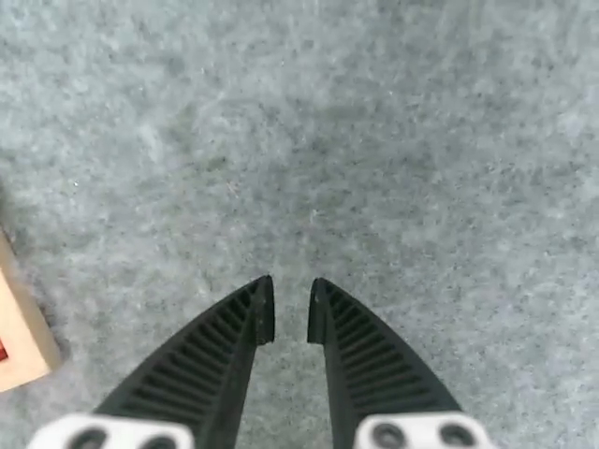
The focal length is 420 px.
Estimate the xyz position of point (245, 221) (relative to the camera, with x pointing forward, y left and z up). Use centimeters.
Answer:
(14.1, 2.1, 0.1)

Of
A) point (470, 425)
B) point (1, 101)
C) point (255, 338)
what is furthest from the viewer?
point (1, 101)

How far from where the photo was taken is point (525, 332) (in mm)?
150

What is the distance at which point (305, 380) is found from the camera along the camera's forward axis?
147mm

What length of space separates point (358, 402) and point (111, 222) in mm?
100

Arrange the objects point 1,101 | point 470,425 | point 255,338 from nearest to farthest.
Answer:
1. point 470,425
2. point 255,338
3. point 1,101

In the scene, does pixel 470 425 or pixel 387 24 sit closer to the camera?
pixel 470 425

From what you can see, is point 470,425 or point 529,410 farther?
point 529,410

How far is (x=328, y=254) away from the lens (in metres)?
0.144

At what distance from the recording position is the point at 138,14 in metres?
0.133

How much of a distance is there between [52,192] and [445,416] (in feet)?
0.436

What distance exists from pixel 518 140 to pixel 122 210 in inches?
5.27

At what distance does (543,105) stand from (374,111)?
0.057 metres

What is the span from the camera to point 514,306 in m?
0.149

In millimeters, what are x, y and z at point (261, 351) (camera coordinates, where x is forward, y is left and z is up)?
(145, 16, -43)

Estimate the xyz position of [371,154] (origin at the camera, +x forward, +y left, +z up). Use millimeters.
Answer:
(141, -21, 23)

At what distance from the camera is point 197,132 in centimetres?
13.7

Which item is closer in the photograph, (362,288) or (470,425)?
(470,425)

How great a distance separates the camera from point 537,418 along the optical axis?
0.502 feet

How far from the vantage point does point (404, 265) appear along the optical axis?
146 mm

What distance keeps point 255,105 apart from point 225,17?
0.093ft

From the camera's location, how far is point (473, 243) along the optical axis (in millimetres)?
146

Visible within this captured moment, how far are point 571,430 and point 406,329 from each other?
73mm
